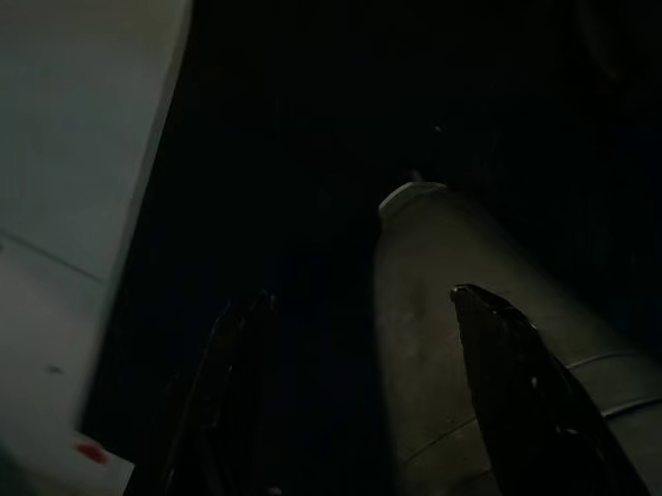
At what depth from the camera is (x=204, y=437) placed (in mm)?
65

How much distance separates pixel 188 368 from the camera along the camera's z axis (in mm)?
74

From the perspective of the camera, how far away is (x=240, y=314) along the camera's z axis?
3.51 inches

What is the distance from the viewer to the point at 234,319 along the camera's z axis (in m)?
0.087

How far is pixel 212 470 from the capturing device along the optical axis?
6.5 centimetres

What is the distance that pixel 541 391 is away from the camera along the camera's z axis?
0.071 meters

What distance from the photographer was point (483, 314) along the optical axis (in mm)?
93
